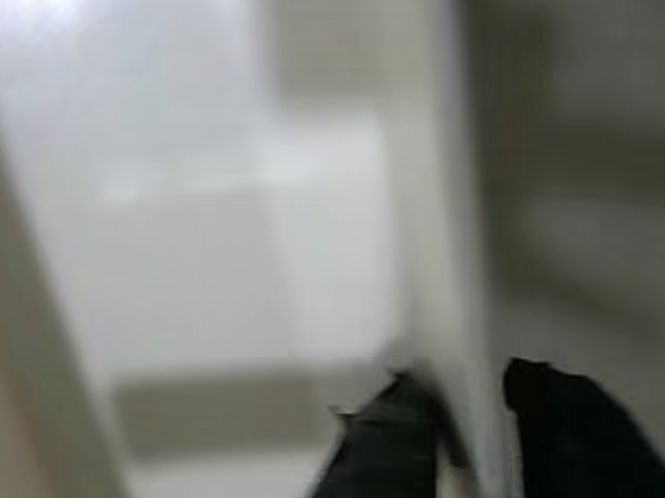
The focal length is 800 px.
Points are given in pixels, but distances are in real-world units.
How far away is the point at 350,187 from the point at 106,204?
0.03 meters

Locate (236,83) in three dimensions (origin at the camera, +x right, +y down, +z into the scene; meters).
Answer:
(-0.012, -0.020, 0.102)

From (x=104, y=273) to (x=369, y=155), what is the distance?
0.04 metres

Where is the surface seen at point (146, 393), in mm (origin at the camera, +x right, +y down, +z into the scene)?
(-27, 21, 117)

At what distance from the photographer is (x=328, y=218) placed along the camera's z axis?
10.8 cm

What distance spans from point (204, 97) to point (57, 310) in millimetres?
38

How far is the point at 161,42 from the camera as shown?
10.2 centimetres

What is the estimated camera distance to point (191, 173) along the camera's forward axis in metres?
0.11

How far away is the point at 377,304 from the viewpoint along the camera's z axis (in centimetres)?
11.3

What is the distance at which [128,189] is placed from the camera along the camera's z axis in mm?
107

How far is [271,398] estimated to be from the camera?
0.12 m

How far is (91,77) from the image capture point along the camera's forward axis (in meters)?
0.10

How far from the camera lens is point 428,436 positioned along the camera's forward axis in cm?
8.2

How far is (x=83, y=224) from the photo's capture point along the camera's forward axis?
11.0 centimetres

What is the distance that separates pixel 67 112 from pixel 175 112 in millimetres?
14

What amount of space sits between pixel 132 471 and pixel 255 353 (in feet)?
0.10

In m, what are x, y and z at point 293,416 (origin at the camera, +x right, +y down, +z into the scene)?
(-0.006, 0.026, 0.121)
